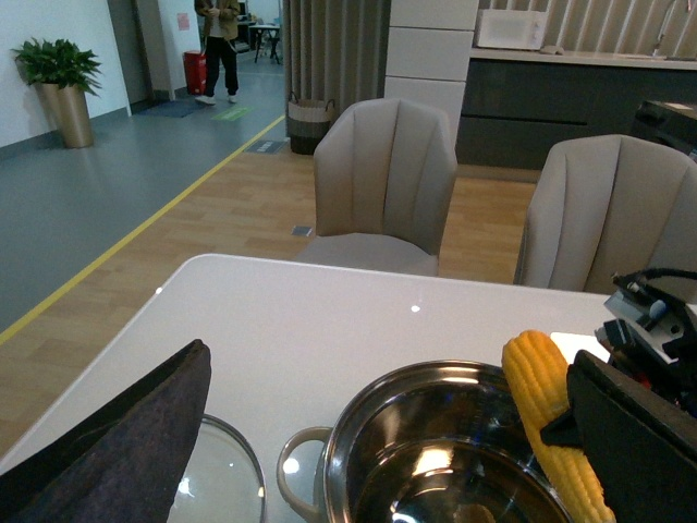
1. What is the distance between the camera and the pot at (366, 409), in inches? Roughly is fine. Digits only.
14
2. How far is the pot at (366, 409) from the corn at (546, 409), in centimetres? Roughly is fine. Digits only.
14
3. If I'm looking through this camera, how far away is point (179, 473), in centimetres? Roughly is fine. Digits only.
9
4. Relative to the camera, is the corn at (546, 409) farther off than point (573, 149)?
No.
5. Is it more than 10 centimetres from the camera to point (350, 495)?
Yes.
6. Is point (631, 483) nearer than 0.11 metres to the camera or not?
Yes.
